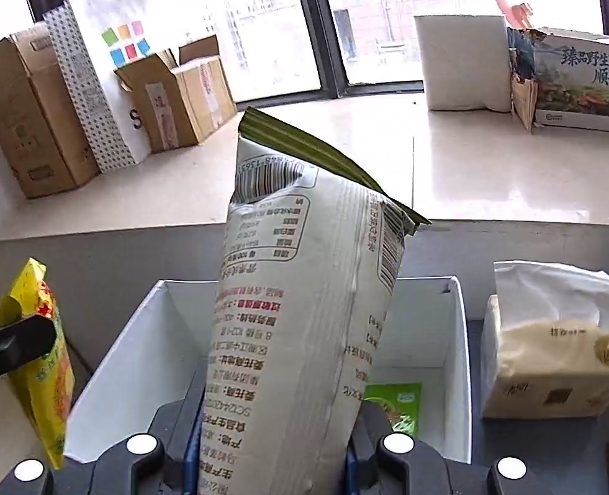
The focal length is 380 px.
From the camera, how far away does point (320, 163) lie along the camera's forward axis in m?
0.104

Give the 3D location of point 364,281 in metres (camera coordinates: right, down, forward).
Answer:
(0.014, 0.008, 0.088)

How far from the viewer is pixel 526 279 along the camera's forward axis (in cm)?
27.5

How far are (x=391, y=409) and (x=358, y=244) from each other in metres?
0.292

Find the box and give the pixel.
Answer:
(455, 353)

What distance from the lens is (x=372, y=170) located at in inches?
18.60

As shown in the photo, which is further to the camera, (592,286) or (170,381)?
(170,381)

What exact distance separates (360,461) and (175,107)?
0.763 meters

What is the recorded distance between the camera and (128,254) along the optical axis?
509 millimetres

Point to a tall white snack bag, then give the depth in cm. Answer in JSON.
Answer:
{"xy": [305, 340], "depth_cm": 8.1}

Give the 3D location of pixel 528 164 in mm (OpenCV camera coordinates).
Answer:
(288, -109, 421)

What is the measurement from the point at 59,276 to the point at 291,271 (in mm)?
689

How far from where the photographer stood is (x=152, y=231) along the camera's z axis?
0.471 m

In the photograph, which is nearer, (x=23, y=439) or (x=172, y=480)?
(x=172, y=480)

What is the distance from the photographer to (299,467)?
7.1 cm

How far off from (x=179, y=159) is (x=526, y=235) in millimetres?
597

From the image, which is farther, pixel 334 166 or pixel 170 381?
pixel 170 381

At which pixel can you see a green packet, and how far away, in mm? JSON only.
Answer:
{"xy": [395, 403], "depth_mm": 333}

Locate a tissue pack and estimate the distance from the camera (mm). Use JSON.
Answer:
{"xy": [552, 353], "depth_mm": 258}

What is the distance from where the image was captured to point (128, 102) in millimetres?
711

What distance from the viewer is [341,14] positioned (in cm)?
75.7
